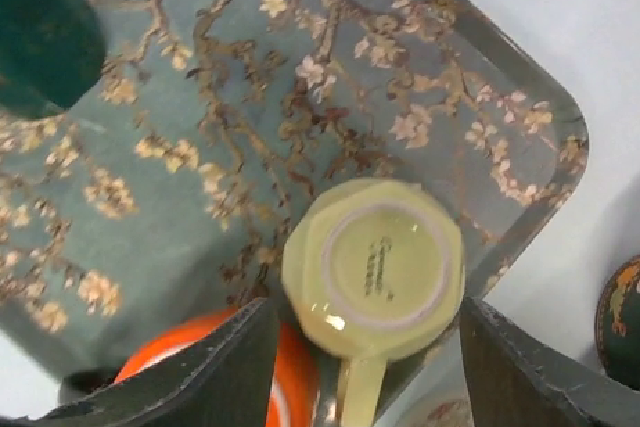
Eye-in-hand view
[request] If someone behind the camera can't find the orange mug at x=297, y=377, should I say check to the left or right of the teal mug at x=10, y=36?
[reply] right
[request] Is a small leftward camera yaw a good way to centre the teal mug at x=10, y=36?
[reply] yes
